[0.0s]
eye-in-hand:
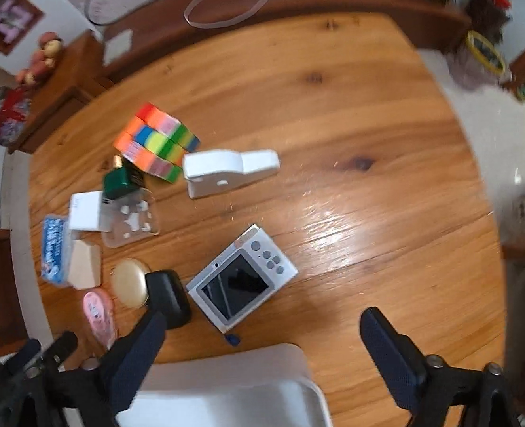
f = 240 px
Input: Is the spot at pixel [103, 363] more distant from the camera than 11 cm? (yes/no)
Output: No.
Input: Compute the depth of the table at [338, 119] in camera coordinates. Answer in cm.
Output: 23.4
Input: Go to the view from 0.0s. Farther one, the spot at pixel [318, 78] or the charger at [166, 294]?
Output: spot at pixel [318, 78]
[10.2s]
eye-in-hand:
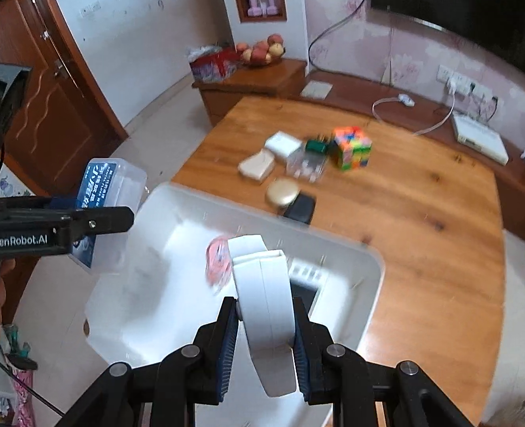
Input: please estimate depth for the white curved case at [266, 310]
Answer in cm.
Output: 8.8
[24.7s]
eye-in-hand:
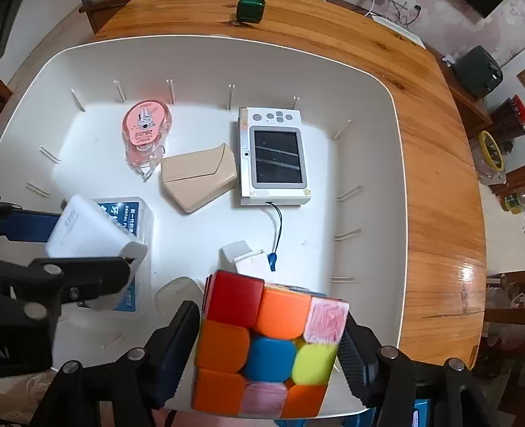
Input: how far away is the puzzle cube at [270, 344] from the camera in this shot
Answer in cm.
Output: 7.1
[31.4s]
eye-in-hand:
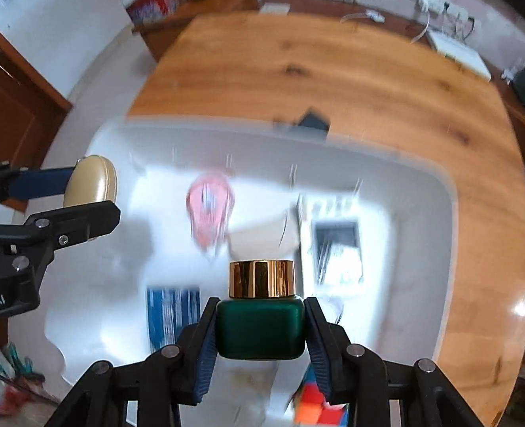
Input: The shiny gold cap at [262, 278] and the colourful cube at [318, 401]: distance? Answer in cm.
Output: 12.0
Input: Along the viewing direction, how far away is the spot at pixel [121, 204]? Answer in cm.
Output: 23.8
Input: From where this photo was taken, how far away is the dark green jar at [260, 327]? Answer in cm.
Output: 8.4
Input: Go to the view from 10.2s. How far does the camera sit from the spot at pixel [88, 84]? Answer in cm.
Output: 128.6
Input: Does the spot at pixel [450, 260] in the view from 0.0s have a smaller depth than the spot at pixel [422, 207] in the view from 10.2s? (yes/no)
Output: Yes.
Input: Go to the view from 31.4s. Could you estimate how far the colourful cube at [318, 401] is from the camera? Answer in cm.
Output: 13.2
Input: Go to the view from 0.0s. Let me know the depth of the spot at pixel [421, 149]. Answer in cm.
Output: 22.1
